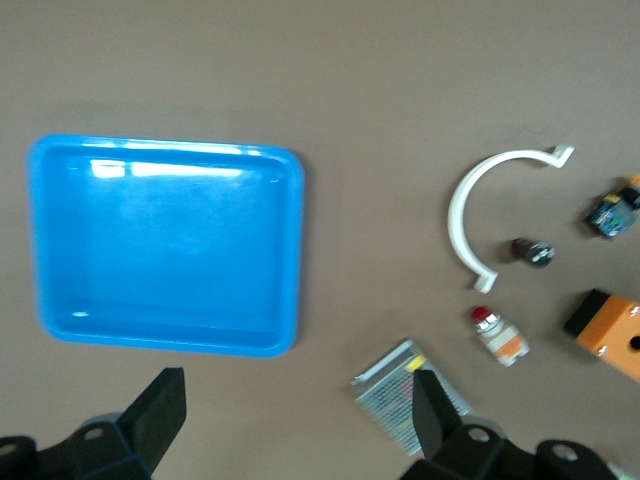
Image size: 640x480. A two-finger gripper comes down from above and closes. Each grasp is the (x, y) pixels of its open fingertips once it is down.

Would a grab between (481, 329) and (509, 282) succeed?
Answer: No

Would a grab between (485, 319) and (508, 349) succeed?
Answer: No

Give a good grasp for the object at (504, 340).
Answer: [[476, 345], [513, 317]]

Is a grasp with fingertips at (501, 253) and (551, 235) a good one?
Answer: Yes

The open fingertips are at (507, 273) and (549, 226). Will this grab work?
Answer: Yes

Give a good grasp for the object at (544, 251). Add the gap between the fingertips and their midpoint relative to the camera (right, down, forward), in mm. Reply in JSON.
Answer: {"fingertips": [[527, 276], [529, 225]], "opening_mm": 64, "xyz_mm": [252, 8, 473]}

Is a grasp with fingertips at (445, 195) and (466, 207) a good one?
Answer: Yes

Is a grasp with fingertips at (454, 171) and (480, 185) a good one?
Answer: Yes

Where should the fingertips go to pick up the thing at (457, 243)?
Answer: [[448, 183], [471, 195]]

